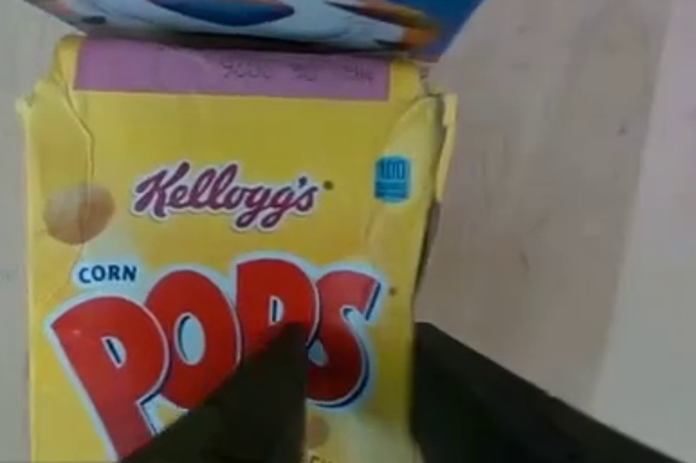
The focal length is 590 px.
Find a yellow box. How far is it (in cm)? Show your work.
Location: (240, 170)
Edges: (29, 283), (411, 319)
Size in the image = sqrt((411 - 29)^2 + (319 - 283)^2) = 384 px
True size: about 6.4 cm
Distance from the camera = focal length * true size / size in the image = 590 * 6.4 / 384 = 9.8 cm
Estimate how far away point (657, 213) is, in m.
0.126
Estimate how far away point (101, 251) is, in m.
0.097
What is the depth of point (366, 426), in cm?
9.7
